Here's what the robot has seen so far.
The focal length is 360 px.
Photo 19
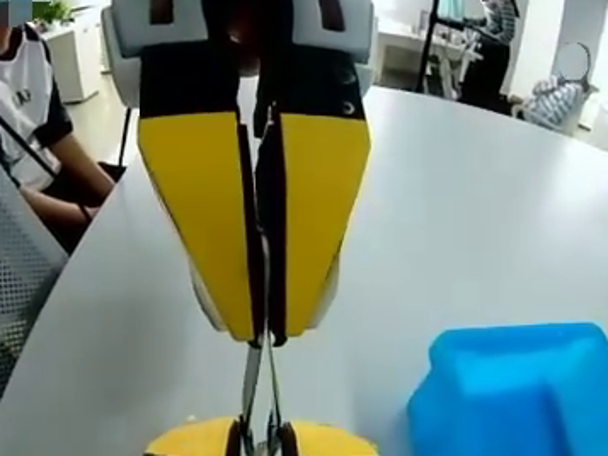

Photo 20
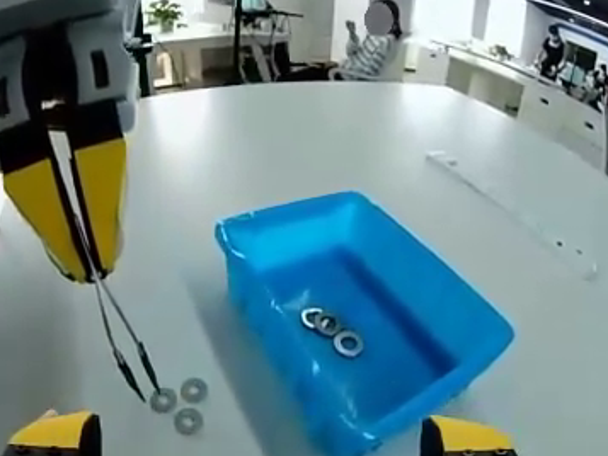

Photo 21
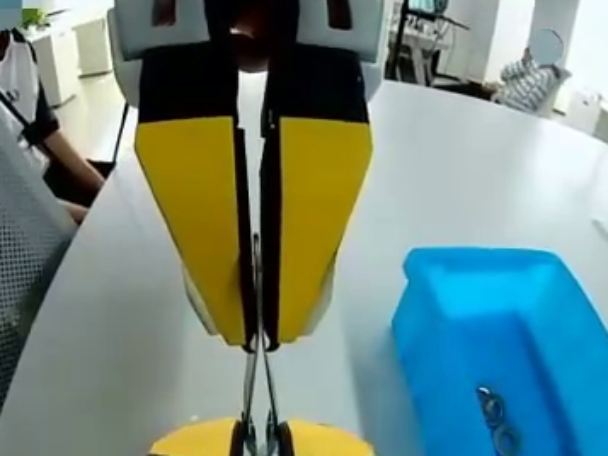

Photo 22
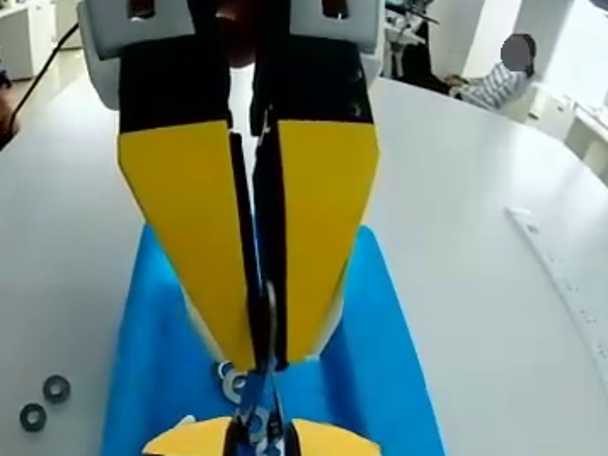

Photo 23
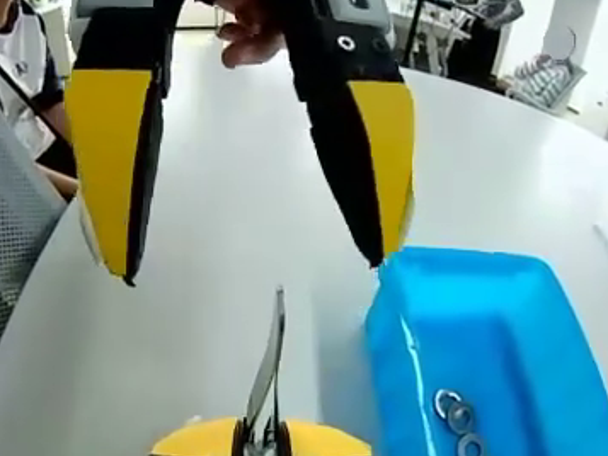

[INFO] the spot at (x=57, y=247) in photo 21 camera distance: 22.4 cm.
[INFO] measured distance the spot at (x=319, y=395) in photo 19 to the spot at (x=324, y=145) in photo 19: 13.4 cm.
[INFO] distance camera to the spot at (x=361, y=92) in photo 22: 7.3 cm.
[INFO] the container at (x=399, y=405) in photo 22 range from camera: 13.9 cm.
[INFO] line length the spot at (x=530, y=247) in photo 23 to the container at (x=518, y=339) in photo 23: 12.8 cm.
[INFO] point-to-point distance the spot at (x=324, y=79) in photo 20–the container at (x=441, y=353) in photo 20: 218.9 cm.
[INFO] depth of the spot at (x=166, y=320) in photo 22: 18.3 cm.
